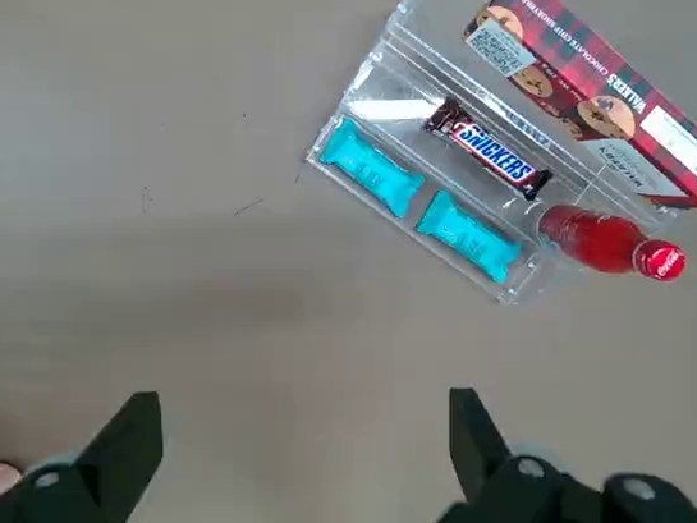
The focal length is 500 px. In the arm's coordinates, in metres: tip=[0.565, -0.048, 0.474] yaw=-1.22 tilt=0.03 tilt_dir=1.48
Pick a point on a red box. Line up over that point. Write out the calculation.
Red box: pixel (604, 87)
Spot straight below the gripper: (340, 223)
Error right in the picture ≈ 0.203 m
Error up in the picture ≈ 0.128 m
Picture right, in the arm's axes = (cos(yaw), sin(yaw)) = (cos(-1.22), sin(-1.22)) = (0.344, -0.939)
Picture up, in the arm's axes = (-sin(yaw), cos(yaw)) = (0.939, 0.344)
Move = error right · picture right + error up · picture up = 0.203 · (0.344, -0.939) + 0.128 · (0.939, 0.344) = (0.190, -0.147) m
Target = tip + move = (0.565, -0.048) + (0.190, -0.147) = (0.755, -0.195) m
Distance to move = √(0.190² + (-0.147)²) = 0.240 m
Lined up to begin with (within 0.02 m)? 0.240 ≥ 0.02, so no
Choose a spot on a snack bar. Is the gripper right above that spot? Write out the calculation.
Snack bar: pixel (487, 159)
Spot straight below the gripper: (340, 223)
Error right in the picture ≈ 0.155 m
Error up in the picture ≈ 0.077 m
Picture right, in the arm's axes = (cos(yaw), sin(yaw)) = (cos(-1.22), sin(-1.22)) = (0.344, -0.939)
Picture up, in the arm's axes = (-sin(yaw), cos(yaw)) = (0.939, 0.344)
Move = error right · picture right + error up · picture up = 0.155 · (0.344, -0.939) + 0.077 · (0.939, 0.344) = (0.126, -0.119) m
Target = tip + move = (0.565, -0.048) + (0.126, -0.119) = (0.691, -0.167) m
Distance to move = √(0.126² + (-0.119)²) = 0.173 m
Lined up (within 0.02 m)? 0.173 ≥ 0.02, so no
